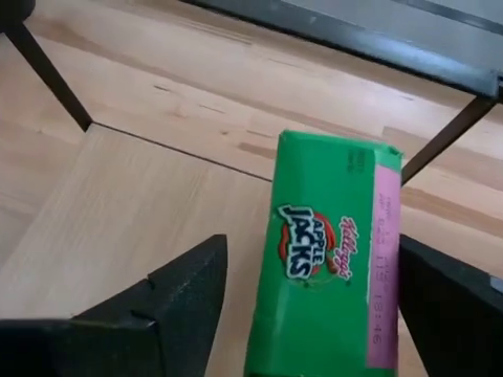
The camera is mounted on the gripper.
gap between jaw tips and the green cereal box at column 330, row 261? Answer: 2.2 cm
